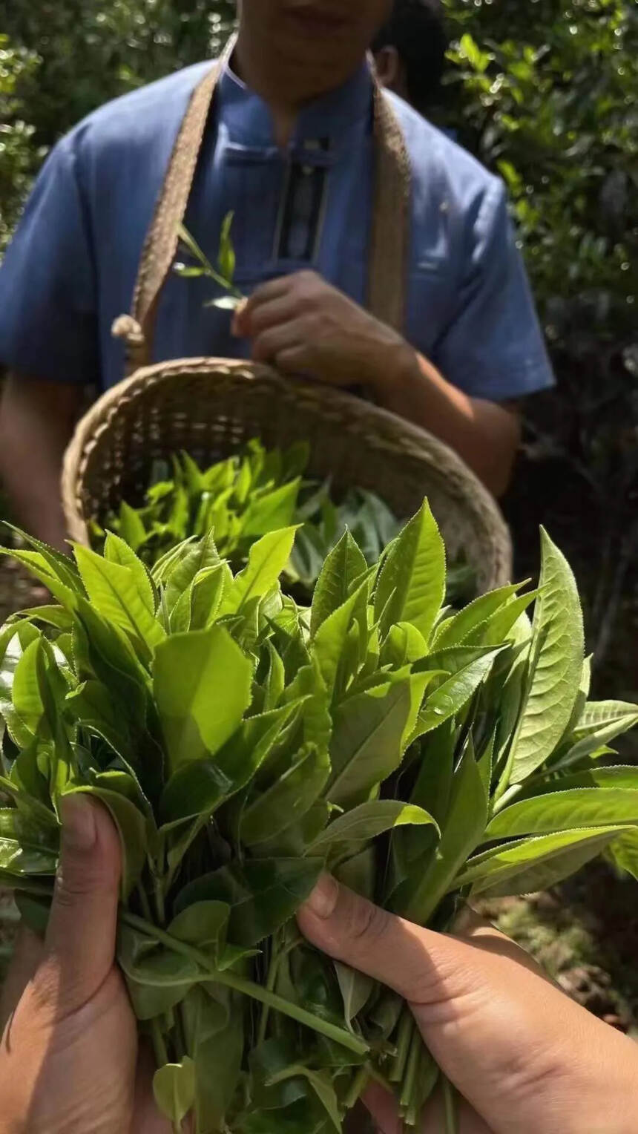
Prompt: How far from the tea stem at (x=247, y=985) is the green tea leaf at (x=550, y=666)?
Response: approx. 0.144 m

